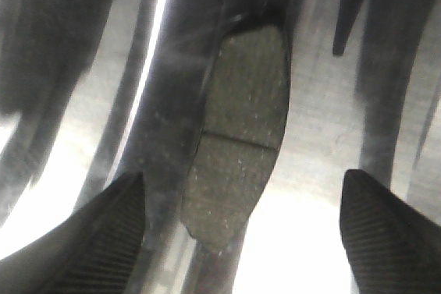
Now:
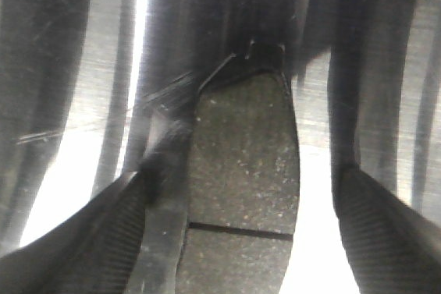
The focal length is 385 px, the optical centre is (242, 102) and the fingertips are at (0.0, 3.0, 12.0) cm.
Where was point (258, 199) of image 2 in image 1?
[255, 118]
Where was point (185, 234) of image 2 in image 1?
[199, 140]
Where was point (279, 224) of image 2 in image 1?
[268, 140]
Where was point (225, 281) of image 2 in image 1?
[223, 179]
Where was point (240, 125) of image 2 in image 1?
[249, 62]
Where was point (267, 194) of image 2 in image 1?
[262, 116]
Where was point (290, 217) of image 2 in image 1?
[276, 135]
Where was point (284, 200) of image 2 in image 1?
[273, 121]
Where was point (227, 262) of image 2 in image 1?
[227, 164]
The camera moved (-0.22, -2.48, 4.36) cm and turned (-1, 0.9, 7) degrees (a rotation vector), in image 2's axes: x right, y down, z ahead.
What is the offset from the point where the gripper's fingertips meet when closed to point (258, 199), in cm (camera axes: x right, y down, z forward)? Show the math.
Same point in image 1: (255, 118)
Lens distortion: small
Without the rotation = (255, 118) rotated by (1, -0.9, -7) degrees = (250, 110)
Shift in y = 110 - 199 = -89 px
Pixels from centre = 110 - 102 = 8 px
Depth = (focal length * move down - pixels from centre * move ahead) / shift = (385 * (-2.48) - 8 * 4.36) / (-89) = (-954.8 - 34.88) / (-89) = -989.68 / (-89) = 11.1 cm
Right of the camera = (x - centre x) * depth / focal length = (258 - 242) * 11.1 / 385 = 0.5 cm
Down from the camera = (y - centre y) * depth / focal length = (199 - 102) * 11.1 / 385 = 2.8 cm
Offset = (right, down, depth) - fingertips = (0.5, 2.8, 11.1) - (0.0, 3.0, 12.0) = (0.5, -0.2, -0.9) cm
Would closing now pinch that exact spot? yes
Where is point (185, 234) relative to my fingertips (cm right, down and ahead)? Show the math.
Same point in image 1: (199, 140)
Lens distortion: small
Without the rotation = (199, 140) rotated by (1, -0.9, -7) degrees = (198, 139)
Shift in y = 139 - 234 = -95 px
Pixels from centre = 139 - 102 = 37 px
Depth = (focal length * move down - pixels from centre * move ahead) / shift = (385 * (-2.48) - 37 * 4.36) / (-95) = (-954.8 - 161.32) / (-95) = -1116.12 / (-95) = 11.7 cm
Right of the camera = (x - centre x) * depth / focal length = (185 - 242) * 11.7 / 385 = -1.7 cm
Down from the camera = (y - centre y) * depth / focal length = (234 - 102) * 11.7 / 385 = 4.0 cm
Offset = (right, down, depth) - fingertips = (-1.7, 4.0, 11.7) - (0.0, 3.0, 12.0) = (-1.7, 1.0, -0.3) cm
Would closing now pinch that exact spot? yes
